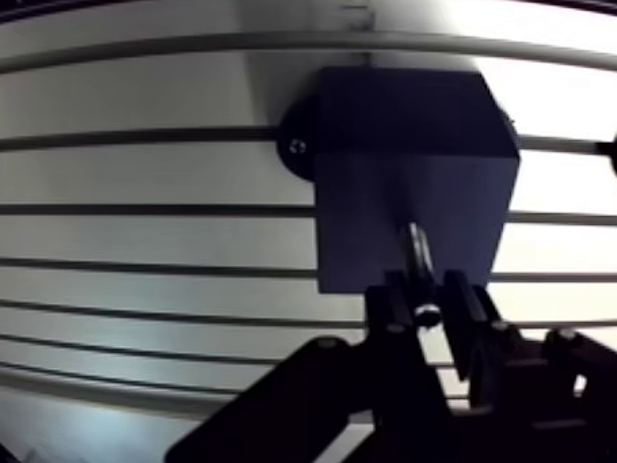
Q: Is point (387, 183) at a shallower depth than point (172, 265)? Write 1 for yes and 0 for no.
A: 1
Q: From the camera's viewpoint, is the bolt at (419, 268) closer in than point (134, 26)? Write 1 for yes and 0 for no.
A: 1
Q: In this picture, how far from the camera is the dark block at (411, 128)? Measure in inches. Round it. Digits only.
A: 7
